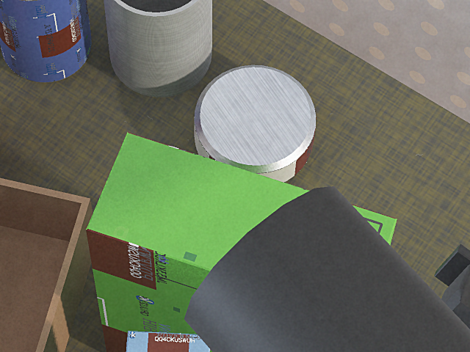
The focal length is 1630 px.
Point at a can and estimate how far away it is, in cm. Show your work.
Pixel: (256, 122)
Edges: (198, 99), (314, 136)
Apparent span = √((314 − 198)² + (136 − 99)²) = 122 px
Actual span ≈ 8.5 cm
Depth = focal length × actual span ÷ apparent span = 1630 × 8.5 ÷ 122 = 113.6 cm
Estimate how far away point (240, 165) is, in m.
1.121
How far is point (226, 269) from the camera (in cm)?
58.1
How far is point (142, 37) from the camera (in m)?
1.105
